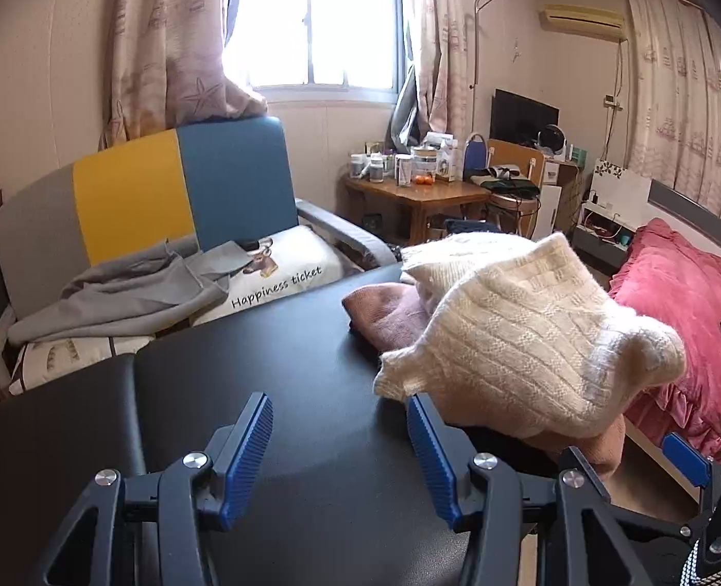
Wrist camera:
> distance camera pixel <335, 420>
36.6 cm
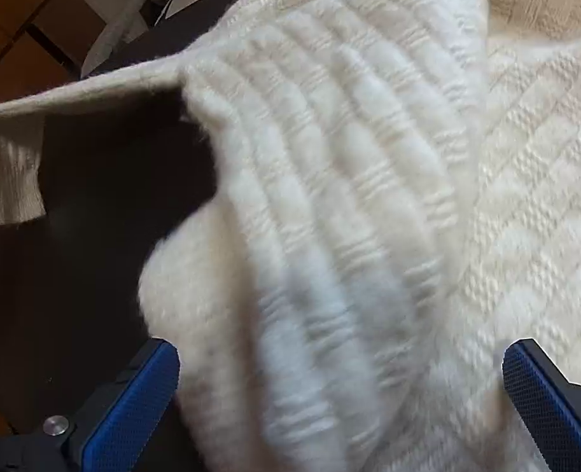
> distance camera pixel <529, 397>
8.3 cm
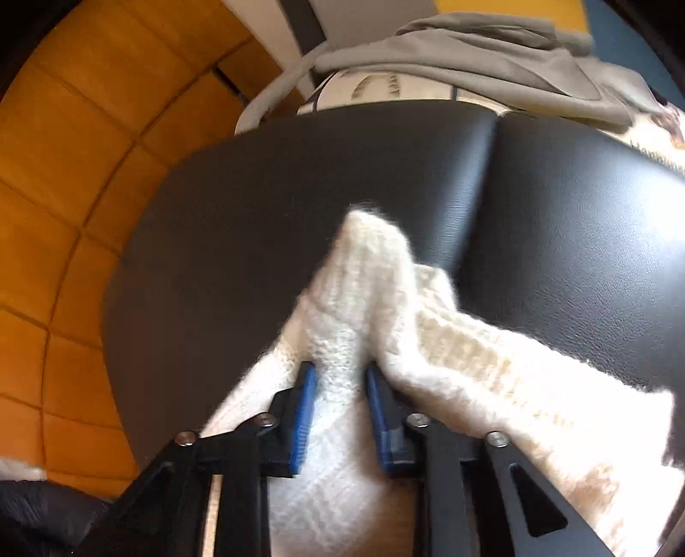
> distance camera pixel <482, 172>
17.0 cm
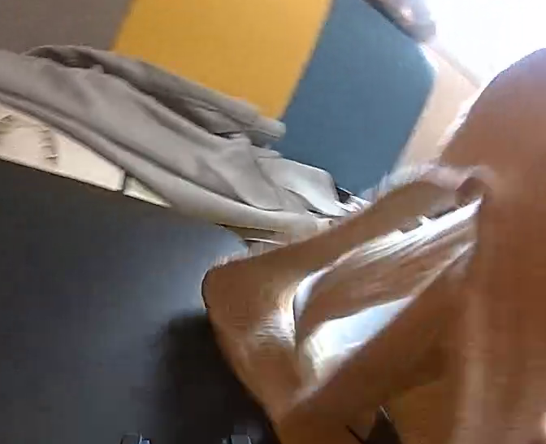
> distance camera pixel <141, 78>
85.0 cm
